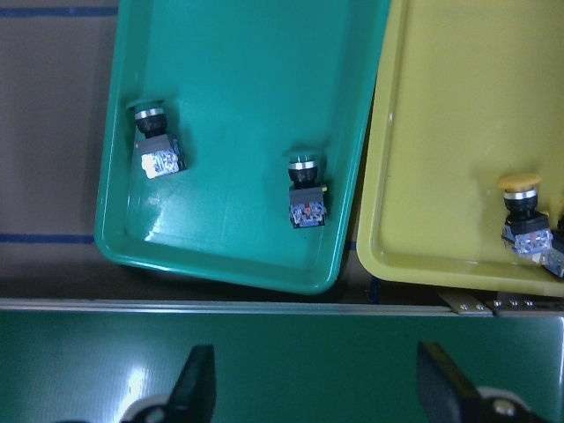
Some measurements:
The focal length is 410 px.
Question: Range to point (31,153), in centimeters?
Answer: 43.4

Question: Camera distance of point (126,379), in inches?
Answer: 15.1

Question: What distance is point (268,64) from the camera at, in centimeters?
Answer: 41.0

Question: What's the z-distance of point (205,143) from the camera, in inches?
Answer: 16.7

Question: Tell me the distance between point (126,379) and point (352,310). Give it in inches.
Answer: 8.7

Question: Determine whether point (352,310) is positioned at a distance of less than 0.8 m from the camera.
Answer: Yes.

